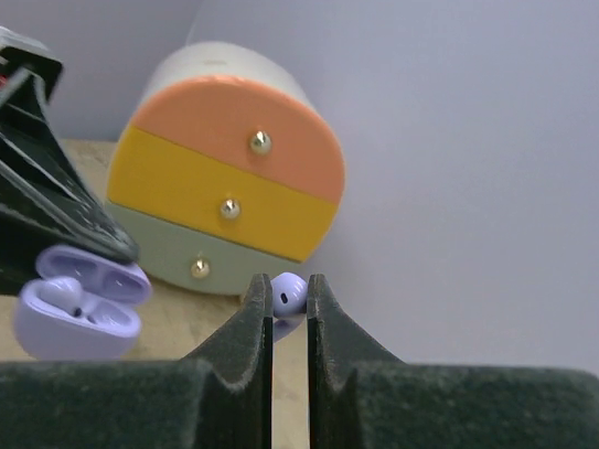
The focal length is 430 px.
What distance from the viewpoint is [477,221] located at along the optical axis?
47.0 cm

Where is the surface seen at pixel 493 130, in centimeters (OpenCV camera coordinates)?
(20.2, -9.8, 45.4)

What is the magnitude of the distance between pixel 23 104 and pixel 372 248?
0.42 metres

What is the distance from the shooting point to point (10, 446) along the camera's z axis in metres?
0.03

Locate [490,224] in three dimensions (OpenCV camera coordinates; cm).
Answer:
(20.3, 0.0, 46.2)

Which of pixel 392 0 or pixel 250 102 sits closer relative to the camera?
pixel 250 102

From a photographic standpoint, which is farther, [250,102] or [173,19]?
[173,19]

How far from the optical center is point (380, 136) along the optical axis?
53.1 cm

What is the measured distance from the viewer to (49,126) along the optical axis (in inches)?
8.12

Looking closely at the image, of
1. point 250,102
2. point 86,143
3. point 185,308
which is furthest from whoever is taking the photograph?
point 86,143

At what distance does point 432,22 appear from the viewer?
483 millimetres

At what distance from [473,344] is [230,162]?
1.086 feet

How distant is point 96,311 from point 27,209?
0.162ft

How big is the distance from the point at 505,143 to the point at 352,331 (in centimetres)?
42.1

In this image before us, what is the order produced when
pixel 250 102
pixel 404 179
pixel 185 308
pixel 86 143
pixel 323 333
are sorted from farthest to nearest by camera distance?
pixel 86 143 > pixel 404 179 > pixel 185 308 > pixel 250 102 > pixel 323 333

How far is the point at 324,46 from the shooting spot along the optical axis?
1.866ft

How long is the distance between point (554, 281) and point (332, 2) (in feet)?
1.38

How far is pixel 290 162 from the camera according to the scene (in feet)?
1.38

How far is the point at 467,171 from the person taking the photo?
1.551ft

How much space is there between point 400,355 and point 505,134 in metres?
0.28

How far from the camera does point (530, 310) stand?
1.457ft

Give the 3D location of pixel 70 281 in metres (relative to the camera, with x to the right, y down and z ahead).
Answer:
(-0.093, 0.023, 0.173)

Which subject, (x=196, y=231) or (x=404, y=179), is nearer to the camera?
(x=196, y=231)
